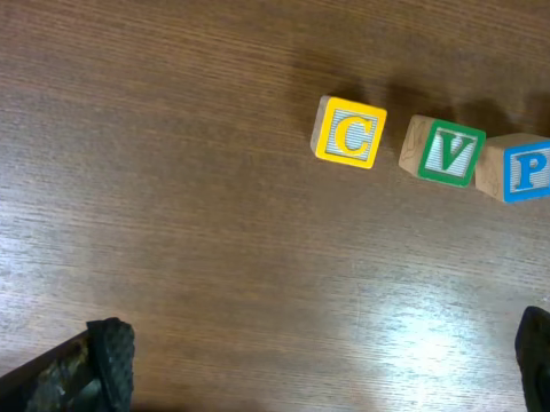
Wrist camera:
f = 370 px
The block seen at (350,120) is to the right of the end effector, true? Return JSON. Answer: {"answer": true}
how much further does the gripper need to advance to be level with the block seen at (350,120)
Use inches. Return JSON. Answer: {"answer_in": 4.3}
